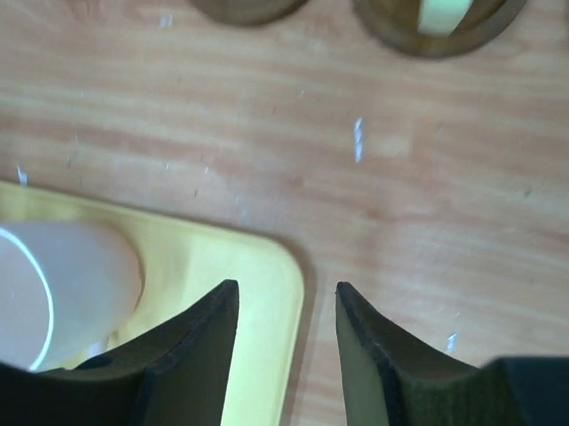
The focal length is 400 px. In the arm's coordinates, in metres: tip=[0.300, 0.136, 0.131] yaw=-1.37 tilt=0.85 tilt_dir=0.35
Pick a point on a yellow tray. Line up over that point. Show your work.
Yellow tray: at (187, 257)
Going straight down, the gripper lands at: (320, 264)
Error right in the picture ≈ -0.093 m
Error up in the picture ≈ 0.004 m
Picture right, in the arm's axes = (cos(yaw), sin(yaw)) = (cos(-1.37), sin(-1.37)) = (0.199, -0.980)
Picture up, in the arm's axes = (-sin(yaw), cos(yaw)) = (0.980, 0.199)
Move = error right * picture right + error up * picture up = -0.093 * (0.199, -0.980) + 0.004 * (0.980, 0.199) = (-0.015, 0.092) m
New position = tip + move = (0.300, 0.136) + (-0.015, 0.092) = (0.285, 0.228) m
Distance to move = sqrt((-0.015)^2 + 0.092^2) = 0.093 m
Lined up to begin with (within 0.02 m)? 0.093 >= 0.02, so no
